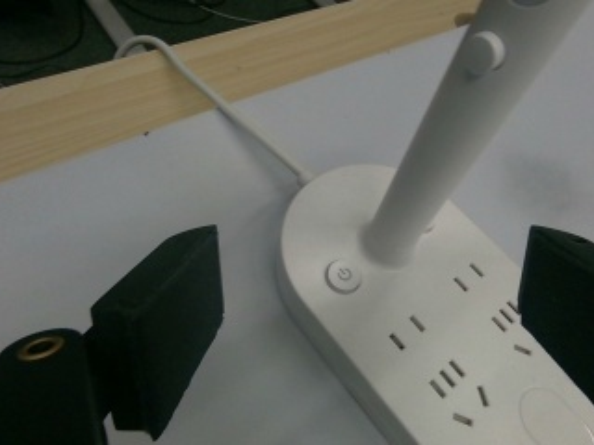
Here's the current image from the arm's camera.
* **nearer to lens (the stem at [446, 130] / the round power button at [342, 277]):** The stem
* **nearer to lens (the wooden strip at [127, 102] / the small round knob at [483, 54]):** The small round knob
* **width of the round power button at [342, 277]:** 15 mm
